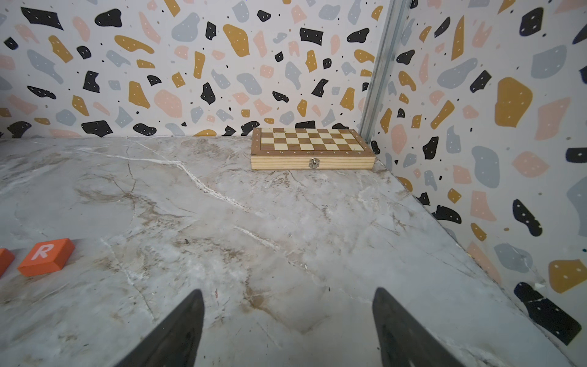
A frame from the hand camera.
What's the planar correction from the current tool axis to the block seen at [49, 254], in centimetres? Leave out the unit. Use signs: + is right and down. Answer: (-25.3, 7.2)
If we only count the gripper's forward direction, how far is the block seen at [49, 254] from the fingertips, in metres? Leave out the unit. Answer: 0.096
